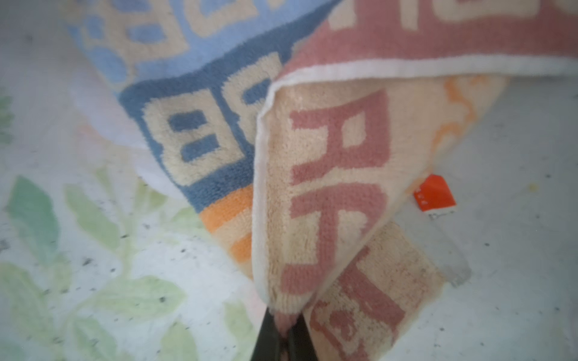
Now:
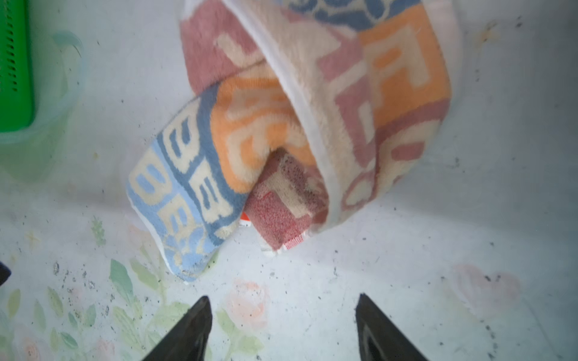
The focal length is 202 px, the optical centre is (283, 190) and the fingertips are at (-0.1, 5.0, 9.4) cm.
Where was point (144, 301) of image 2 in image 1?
[81, 265]
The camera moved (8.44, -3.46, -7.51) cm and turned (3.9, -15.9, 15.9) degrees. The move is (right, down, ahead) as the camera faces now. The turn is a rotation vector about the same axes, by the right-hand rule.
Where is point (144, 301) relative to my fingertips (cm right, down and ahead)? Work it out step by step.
In image 1: (81, 265)
Lens distortion: small
With the camera's turn undone = (81, 265) rotated by (-3.9, 15.9, -15.9) degrees = (189, 304)
Disparity in x = 189 - 144 = 45 px
Pixels from centre = 189 - 283 = -94 px
Depth = (focal length · move right - pixels from centre · move ahead) / disparity = (202 · 8.44 - (-94) · (-7.51)) / 45 = (1704.88 - 705.94) / 45 = 998.94 / 45 = 22.2 cm
Right of the camera ≈ -15.3 cm
Down from the camera ≈ 11.4 cm
Offset = (right, down, depth) - fingertips = (-15.3, 11.4, 22.2) - (-0.1, 5.0, 9.4) = (-15.2, 6.4, 12.8) cm
Between the fingers? no
